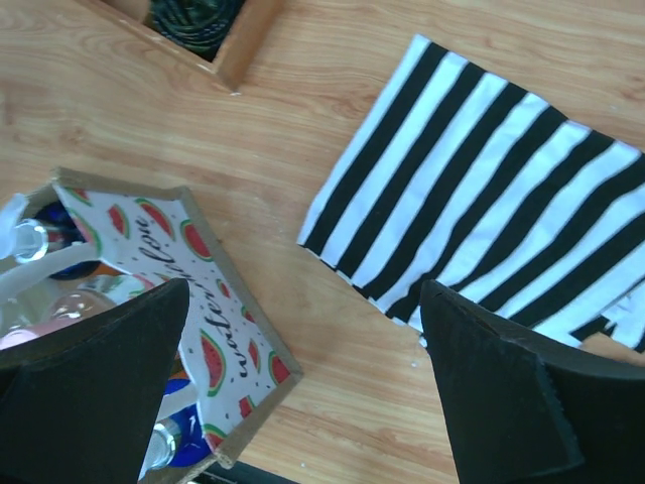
Is the spot at (238, 313) at less than 24 cm from the camera?
A) Yes
B) No
B)

What's the camera's distance to the spot at (615, 295)?
A) 16.5 cm
B) 31.9 cm
B)

Please tell me the depth of the spot at (274, 30) as seen from the camera.
A) 37.8 cm
B) 61.9 cm
A)

How far apart are the spot at (164, 253) and the spot at (274, 30) in real space, point to point?
A) 100.8 cm
B) 23.7 cm
C) 11.5 cm
D) 48.9 cm
B)

What's the depth of the spot at (620, 44) in this frame?
A) 135.7 cm
B) 66.6 cm
C) 32.7 cm
C)

